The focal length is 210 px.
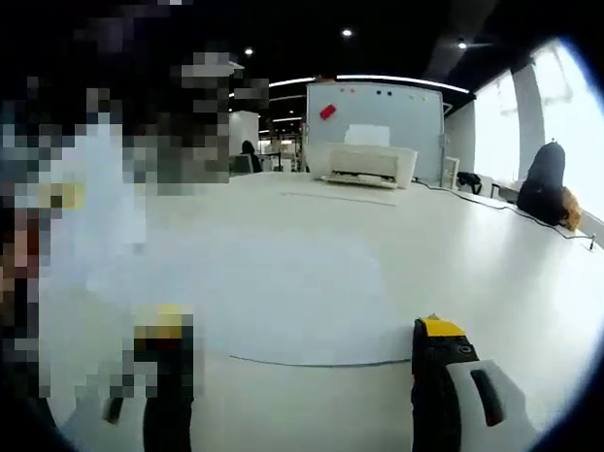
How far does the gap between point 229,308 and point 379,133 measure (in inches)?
40.44

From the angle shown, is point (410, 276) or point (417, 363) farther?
point (410, 276)

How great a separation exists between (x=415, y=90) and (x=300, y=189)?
1055 mm

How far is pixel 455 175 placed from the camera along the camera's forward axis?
1.659m

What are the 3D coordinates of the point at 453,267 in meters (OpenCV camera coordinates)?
(0.161, 0.043, 0.169)

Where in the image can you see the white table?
(496, 274)

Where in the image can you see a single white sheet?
(283, 294)

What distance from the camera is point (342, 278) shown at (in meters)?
0.164

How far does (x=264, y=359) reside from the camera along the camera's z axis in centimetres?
8.6

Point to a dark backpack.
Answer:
[547,182]

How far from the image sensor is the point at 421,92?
0.892 metres

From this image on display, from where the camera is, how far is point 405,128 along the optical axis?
102.2 cm

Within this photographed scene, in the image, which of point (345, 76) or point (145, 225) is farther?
point (345, 76)

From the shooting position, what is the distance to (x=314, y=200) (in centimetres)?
45.2

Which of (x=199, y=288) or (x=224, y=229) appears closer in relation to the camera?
(x=199, y=288)

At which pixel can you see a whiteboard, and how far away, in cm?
[380,108], 103.5 cm

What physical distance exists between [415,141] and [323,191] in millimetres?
883

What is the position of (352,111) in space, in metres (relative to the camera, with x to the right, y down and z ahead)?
(0.311, -0.720, 1.105)

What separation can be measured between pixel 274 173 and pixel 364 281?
1.045 metres

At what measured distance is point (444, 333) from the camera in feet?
0.235

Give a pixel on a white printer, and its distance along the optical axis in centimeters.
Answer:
(370, 166), 70.8 centimeters

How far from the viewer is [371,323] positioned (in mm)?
113
